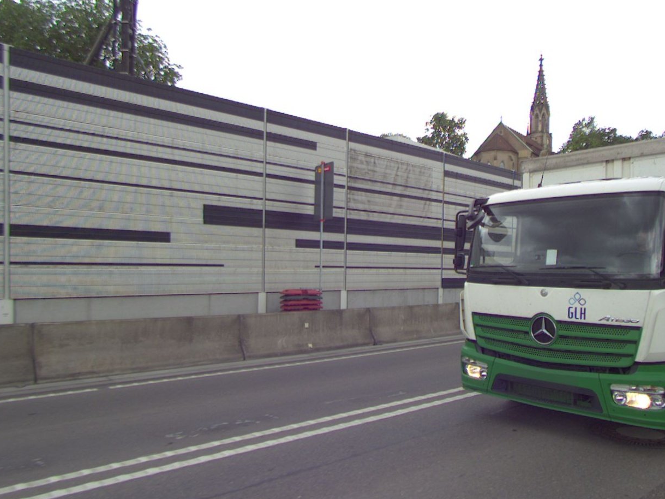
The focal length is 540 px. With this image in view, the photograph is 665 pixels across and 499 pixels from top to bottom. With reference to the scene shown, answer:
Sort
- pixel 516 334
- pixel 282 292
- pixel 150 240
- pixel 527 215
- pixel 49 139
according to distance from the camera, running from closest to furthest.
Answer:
1. pixel 516 334
2. pixel 527 215
3. pixel 49 139
4. pixel 150 240
5. pixel 282 292

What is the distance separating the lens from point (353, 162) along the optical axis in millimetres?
14075

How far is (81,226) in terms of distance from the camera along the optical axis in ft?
32.1

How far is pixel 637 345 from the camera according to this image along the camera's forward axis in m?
4.77

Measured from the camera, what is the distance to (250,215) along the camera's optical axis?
12.0m

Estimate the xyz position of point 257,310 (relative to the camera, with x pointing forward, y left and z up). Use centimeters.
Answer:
(1220, 167, -134)

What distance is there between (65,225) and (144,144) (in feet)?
6.86

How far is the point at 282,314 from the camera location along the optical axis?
11.0 metres

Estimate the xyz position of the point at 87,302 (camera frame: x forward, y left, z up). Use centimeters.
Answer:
(991, 444, -93)

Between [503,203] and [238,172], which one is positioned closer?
[503,203]

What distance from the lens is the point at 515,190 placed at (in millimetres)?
6169

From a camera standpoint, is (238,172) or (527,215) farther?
(238,172)

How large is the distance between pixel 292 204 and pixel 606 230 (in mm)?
7679

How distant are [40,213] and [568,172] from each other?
8.42 meters

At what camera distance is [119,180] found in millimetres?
10254

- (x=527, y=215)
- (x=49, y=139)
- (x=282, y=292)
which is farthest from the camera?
(x=282, y=292)

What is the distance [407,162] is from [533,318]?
34.0 feet

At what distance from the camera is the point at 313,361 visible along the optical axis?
9.84 m

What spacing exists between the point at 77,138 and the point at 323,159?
5.14m

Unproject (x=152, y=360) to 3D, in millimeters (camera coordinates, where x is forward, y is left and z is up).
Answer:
(9073, 3005, -1787)

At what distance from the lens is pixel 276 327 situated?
10888 millimetres

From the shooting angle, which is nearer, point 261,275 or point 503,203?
point 503,203

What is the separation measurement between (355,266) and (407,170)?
3.29 metres
